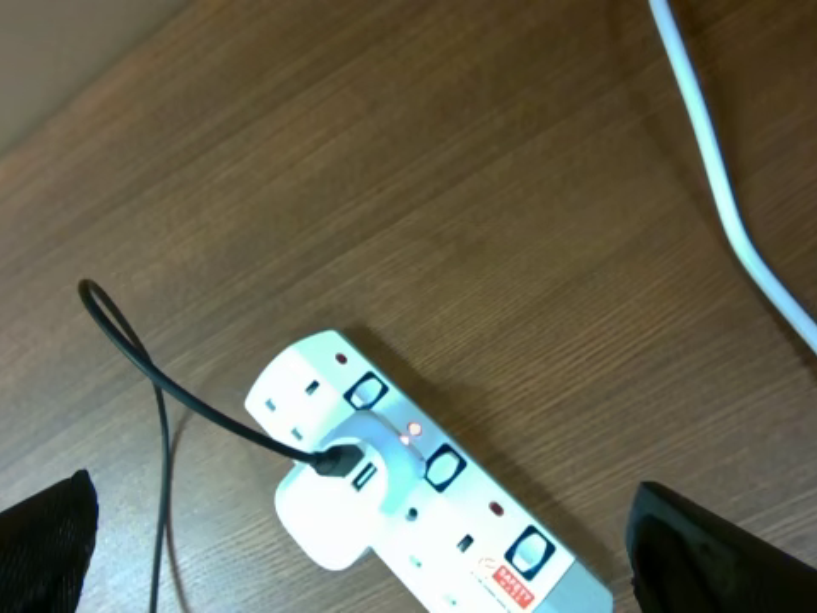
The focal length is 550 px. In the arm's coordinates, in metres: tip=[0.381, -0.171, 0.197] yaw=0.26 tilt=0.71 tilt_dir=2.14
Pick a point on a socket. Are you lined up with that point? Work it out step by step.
Socket: at (479, 513)
Going straight down, the gripper lands at: (461, 467)
Error right in the picture ≈ 0.007 m
Error up in the picture ≈ -0.020 m
Picture right, in the arm's axes = (cos(yaw), sin(yaw)) = (cos(0.26), sin(0.26)) = (0.966, 0.257)
Picture up, in the arm's axes = (-sin(yaw), cos(yaw)) = (-0.257, 0.966)
Move = error right × picture right + error up × picture up = 0.007 × (0.966, 0.257) + (-0.020) × (-0.257, 0.966) = (0.012, -0.018) m
Target = tip + move = (0.381, -0.171) + (0.012, -0.018) = (0.393, -0.189) m
Distance to move = √(0.012² + (-0.018)²) = 0.022 m
Lined up (within 0.02 m)? 0.022 ≥ 0.02, so no
